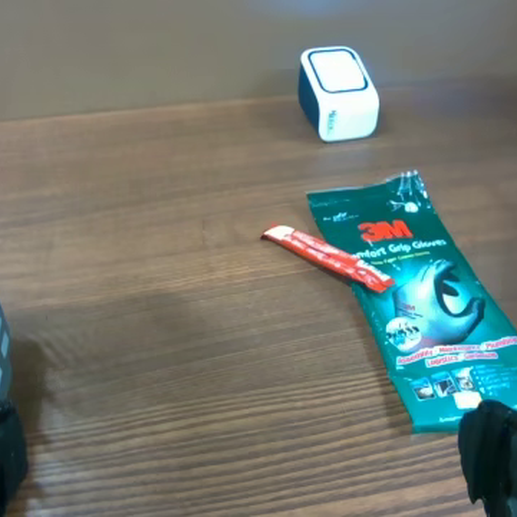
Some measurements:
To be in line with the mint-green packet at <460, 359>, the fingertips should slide 18 centimeters right.
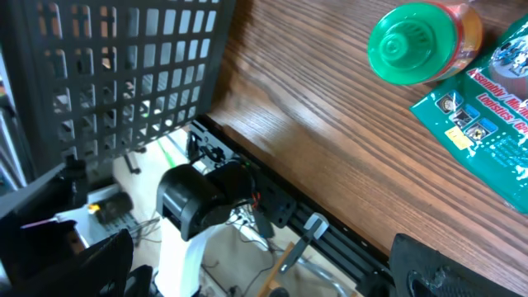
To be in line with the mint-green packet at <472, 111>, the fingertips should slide 18 centimeters right.
